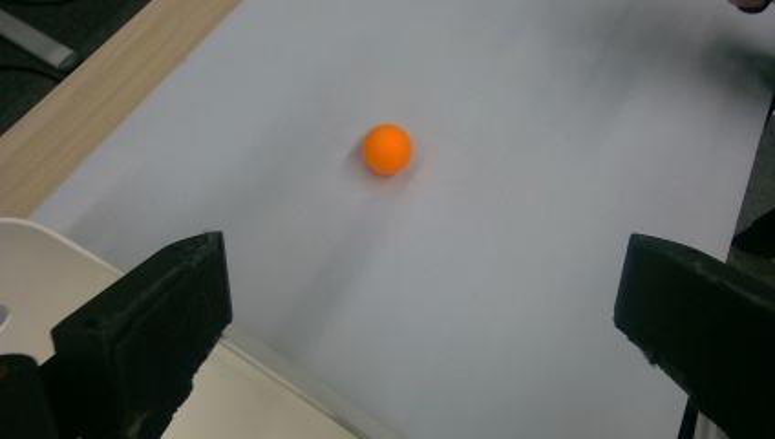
Estimate the small orange ball's real width, not how big it looks in the image. Report lengths in cm. No need to be exact. Answer in JSON.
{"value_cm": 4}
Could you estimate how far the small orange ball is from the camera, in cm? No need to be exact. Answer in JSON.
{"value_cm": 31}
